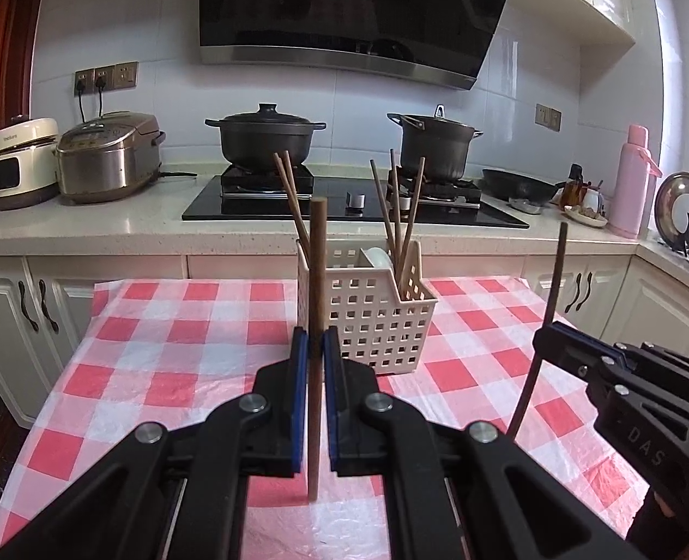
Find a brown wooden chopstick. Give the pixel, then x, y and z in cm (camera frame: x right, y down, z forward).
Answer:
(316,278), at (-1.0, 0.0, 12.2)

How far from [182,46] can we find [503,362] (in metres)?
1.19

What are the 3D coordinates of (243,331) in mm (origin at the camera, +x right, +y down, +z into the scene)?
(-140, 73, 452)

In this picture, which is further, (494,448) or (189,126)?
(189,126)

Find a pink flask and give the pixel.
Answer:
[636, 180]

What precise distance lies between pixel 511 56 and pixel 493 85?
0.18 metres

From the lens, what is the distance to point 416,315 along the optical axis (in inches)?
14.25

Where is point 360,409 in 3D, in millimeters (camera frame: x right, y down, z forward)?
(4, 31, 77)

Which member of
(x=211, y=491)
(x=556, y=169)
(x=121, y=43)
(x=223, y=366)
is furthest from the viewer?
(x=556, y=169)

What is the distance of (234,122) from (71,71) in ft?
2.58

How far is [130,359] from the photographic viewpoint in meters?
0.36

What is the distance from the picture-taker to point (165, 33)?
2.472ft

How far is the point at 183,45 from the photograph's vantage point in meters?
0.79

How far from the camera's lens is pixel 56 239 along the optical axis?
0.45 m

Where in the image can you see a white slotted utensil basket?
[372, 311]

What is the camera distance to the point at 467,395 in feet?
1.23

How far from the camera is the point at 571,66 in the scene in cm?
108.6

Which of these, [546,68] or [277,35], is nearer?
[277,35]

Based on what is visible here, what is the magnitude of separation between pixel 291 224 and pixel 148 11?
94.8 centimetres

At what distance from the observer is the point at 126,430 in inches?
10.37
